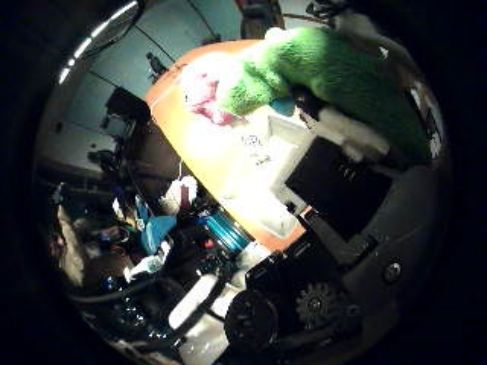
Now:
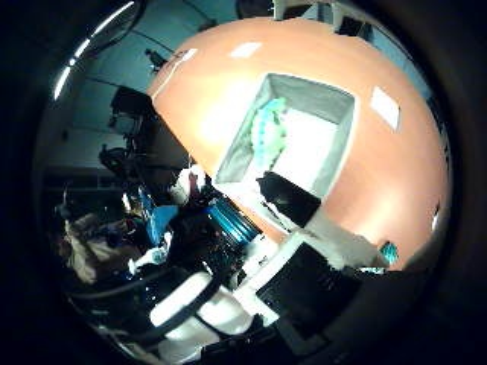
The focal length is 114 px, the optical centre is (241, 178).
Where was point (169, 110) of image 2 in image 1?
[167, 121]
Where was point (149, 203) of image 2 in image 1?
[146, 212]
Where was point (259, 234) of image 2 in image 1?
[252, 242]
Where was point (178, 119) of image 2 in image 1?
[178, 134]
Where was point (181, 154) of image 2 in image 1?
[170, 165]
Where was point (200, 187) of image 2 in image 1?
[191, 199]
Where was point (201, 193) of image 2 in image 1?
[192, 205]
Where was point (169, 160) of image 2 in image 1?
[157, 170]
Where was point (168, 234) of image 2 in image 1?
[165, 244]
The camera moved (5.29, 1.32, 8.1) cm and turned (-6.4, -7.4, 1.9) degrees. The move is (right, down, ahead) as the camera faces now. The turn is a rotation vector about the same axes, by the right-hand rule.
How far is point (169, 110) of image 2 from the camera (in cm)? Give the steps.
Same point in image 1: (167, 121)
Lens distortion: too large to triangulate
Depth ≈ 71.2 cm
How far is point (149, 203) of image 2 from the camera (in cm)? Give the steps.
Same point in image 1: (146, 212)
Lens distortion: too large to triangulate
Depth ≈ 55.6 cm
